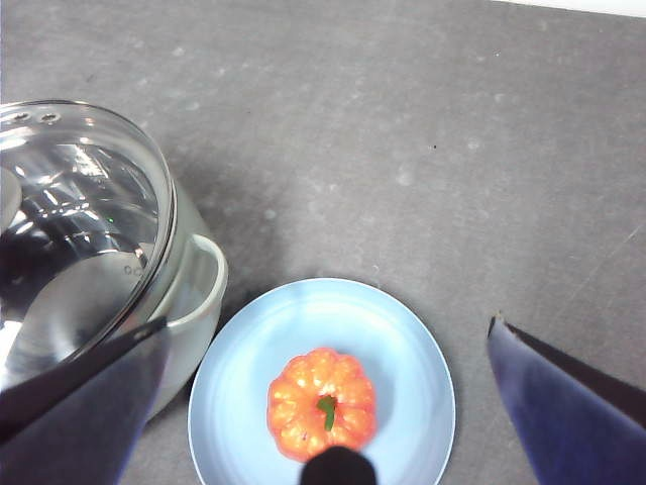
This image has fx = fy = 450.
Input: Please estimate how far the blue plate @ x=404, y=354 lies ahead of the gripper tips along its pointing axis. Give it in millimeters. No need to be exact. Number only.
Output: 198
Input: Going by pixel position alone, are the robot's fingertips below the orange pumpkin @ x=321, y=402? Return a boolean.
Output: False
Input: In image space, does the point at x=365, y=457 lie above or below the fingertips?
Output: Below
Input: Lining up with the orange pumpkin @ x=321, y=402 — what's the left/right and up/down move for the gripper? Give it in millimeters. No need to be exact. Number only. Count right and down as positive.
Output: [-6, 137]
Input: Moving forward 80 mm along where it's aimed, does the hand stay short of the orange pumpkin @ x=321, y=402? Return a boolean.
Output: True
